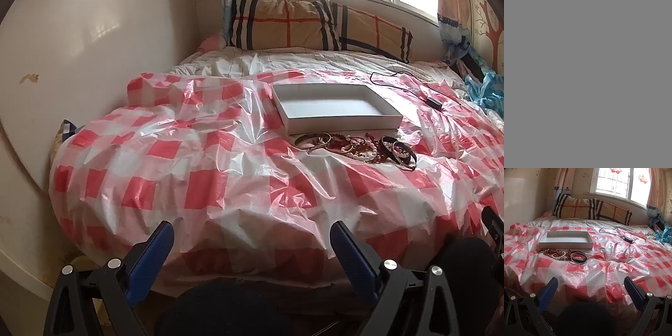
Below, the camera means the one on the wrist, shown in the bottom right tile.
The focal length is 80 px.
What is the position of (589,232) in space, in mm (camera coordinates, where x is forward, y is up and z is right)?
(656, 159, 10)

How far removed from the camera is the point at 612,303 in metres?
0.176

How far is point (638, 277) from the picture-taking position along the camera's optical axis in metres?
0.241

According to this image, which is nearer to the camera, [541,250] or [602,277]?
[602,277]

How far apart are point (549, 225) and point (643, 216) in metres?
1.533

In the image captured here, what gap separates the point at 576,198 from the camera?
110.3 cm

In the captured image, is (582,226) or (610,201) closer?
(582,226)

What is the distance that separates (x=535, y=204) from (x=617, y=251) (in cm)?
126.3

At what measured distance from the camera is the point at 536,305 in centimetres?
5.1

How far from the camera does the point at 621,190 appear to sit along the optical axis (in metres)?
1.132

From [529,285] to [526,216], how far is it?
1039 mm

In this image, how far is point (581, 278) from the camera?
21.7cm

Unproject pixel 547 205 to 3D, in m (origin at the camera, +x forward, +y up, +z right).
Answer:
(1.171, 0.854, -0.731)

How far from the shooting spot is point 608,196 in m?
1.075

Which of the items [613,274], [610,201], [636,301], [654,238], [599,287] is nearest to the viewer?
[636,301]

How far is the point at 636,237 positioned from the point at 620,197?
100.7 centimetres

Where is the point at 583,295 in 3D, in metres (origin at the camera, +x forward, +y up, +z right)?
(0.178, -0.107, -0.013)

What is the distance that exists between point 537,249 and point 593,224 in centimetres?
72.7

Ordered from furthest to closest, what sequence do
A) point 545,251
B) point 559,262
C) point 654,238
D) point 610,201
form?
point 610,201
point 654,238
point 545,251
point 559,262

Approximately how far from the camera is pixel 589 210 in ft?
3.396

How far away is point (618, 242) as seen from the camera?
504 millimetres

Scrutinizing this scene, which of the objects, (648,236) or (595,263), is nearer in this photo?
(595,263)

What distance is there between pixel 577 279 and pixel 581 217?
40.08 inches
